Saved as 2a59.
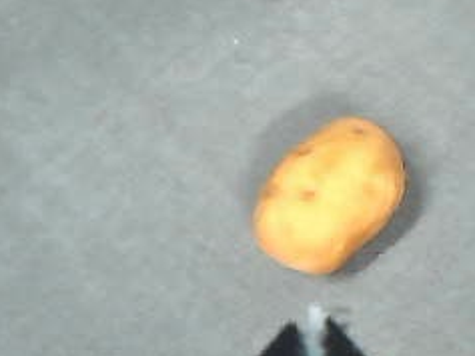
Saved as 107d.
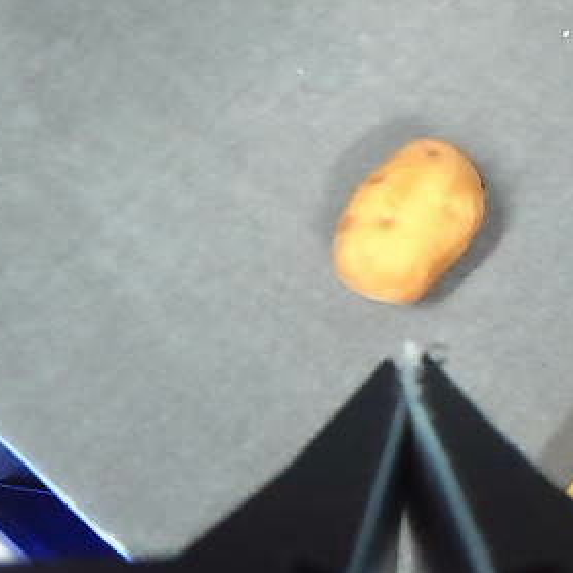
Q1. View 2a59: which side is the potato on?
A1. right

